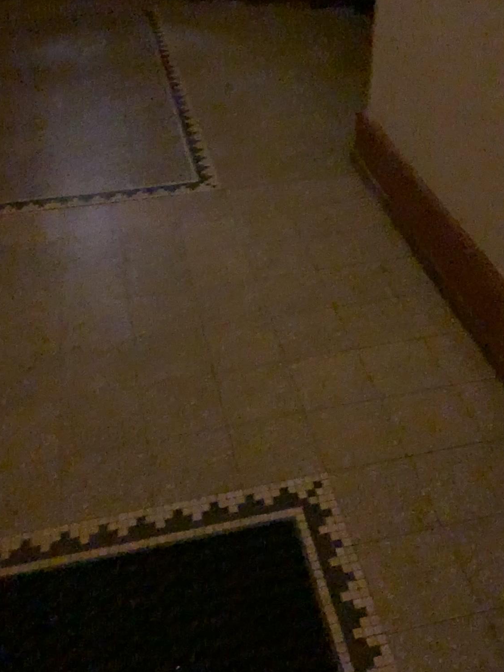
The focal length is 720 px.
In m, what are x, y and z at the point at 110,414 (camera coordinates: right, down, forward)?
(-0.36, 0.20, 1.85)

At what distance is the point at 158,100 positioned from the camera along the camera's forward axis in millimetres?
3446

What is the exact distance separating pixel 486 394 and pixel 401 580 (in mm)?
607

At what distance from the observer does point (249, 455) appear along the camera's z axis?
1.73 meters

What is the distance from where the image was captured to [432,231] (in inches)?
85.8

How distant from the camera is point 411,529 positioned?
1.54 meters

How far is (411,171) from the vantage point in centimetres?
234

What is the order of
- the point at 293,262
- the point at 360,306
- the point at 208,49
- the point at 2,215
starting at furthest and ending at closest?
the point at 208,49 > the point at 2,215 > the point at 293,262 > the point at 360,306

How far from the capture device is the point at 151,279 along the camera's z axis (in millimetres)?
2304

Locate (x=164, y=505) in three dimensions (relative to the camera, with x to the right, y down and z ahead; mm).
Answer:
(-196, 382, 1626)

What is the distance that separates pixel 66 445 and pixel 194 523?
402 mm

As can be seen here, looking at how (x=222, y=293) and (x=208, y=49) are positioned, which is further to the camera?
(x=208, y=49)

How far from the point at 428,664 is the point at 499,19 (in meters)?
1.40

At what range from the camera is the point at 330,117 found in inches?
128

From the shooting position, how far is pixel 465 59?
184 cm

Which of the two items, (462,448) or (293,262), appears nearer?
(462,448)

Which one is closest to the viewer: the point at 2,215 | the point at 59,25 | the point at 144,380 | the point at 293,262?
the point at 144,380

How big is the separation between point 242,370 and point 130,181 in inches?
46.8

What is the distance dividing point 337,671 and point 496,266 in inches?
42.2

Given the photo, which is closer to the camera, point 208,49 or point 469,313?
point 469,313

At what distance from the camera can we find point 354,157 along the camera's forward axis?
2.85 metres

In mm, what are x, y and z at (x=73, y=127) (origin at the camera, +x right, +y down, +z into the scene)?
(-794, -930, 3234)

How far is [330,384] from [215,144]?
152cm
